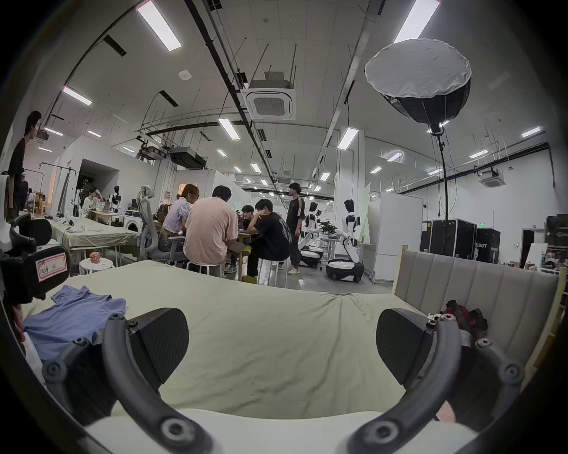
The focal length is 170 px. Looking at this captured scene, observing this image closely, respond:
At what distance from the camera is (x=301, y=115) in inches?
208.71

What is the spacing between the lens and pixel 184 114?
506.2 centimetres

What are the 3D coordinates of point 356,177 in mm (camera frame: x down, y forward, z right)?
(-1860, 5749, 2685)

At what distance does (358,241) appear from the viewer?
3320 mm

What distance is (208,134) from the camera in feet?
22.070

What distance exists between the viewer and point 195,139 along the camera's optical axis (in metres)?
6.595

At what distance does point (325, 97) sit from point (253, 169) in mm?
5017

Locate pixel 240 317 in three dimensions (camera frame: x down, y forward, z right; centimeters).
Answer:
(39.0, 64.8, -18.9)

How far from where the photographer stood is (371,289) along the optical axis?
2487 mm

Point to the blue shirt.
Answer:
(70, 319)

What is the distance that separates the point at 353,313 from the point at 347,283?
2279 millimetres

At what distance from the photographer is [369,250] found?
10.915 ft

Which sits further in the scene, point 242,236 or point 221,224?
point 242,236

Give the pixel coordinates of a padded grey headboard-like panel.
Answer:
[476, 291]

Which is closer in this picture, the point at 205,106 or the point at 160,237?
the point at 160,237

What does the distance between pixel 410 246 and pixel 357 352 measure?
3.221 meters

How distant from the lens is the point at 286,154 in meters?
8.140

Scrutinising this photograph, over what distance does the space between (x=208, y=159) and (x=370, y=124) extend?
7432 millimetres

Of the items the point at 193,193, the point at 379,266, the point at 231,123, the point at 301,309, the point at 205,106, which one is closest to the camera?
the point at 301,309
